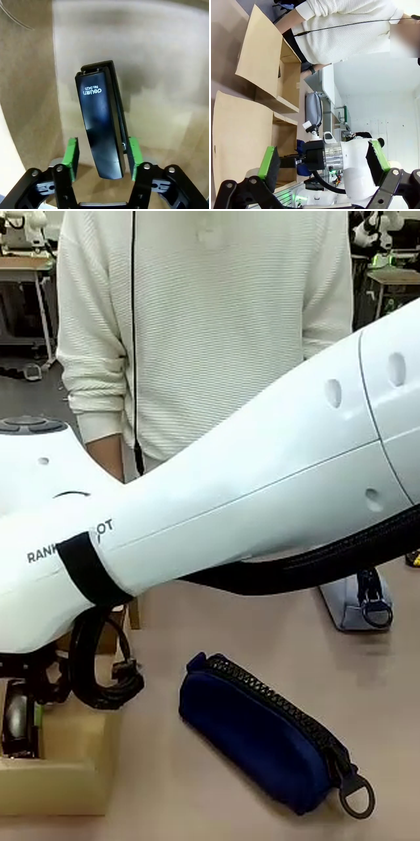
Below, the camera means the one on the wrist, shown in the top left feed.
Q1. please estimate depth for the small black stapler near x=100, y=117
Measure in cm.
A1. ~13.6 centimetres

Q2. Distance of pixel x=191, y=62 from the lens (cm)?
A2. ~13.4 centimetres

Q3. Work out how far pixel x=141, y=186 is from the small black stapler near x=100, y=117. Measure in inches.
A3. ~2.6 inches

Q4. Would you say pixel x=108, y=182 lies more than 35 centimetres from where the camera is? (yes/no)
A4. no

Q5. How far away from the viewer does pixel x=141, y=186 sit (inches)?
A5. ~3.5 inches

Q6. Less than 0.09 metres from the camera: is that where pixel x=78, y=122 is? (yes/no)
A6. no

